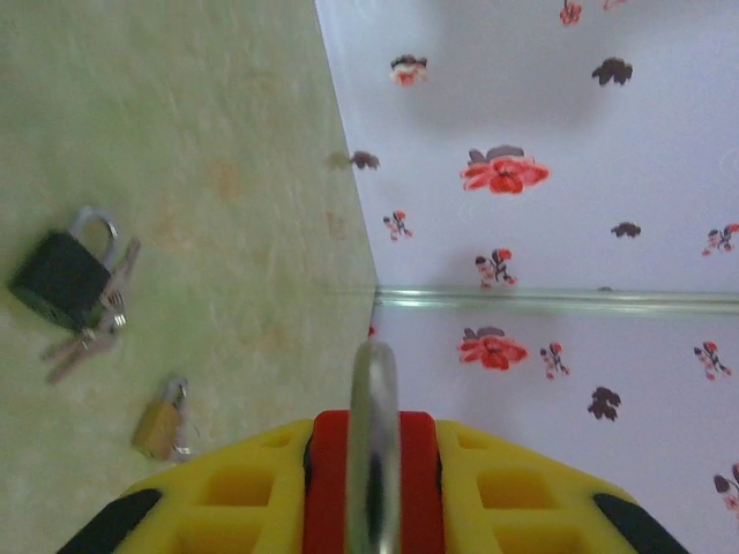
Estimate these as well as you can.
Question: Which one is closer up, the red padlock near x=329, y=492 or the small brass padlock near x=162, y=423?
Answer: The nearer one is the red padlock.

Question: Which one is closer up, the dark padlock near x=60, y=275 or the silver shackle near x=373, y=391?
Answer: The nearer one is the silver shackle.

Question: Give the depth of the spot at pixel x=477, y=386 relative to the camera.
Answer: 76.9cm or so.

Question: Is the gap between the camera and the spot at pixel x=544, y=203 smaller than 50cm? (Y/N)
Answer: N

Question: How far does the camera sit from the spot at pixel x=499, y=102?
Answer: Around 55.1cm.

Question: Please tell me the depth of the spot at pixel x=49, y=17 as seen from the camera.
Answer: 17.8cm from the camera.

